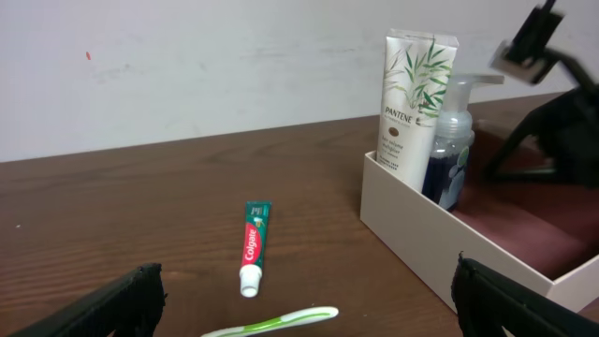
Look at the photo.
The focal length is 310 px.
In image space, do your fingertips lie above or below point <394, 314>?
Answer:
Above.
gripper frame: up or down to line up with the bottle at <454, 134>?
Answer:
Down.
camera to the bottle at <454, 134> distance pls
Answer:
Around 30.3 cm.
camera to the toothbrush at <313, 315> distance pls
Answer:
Around 26.0 cm.
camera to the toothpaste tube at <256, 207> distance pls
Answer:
Around 38.5 cm.
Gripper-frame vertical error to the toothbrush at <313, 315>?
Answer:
15.4 cm down.
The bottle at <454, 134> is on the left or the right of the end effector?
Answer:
Right.
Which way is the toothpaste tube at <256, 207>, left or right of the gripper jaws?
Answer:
Left.
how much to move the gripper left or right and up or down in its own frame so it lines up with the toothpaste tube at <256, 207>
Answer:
5.7 cm left and 14.1 cm down.
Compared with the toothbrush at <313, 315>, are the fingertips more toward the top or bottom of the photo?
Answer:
Top.
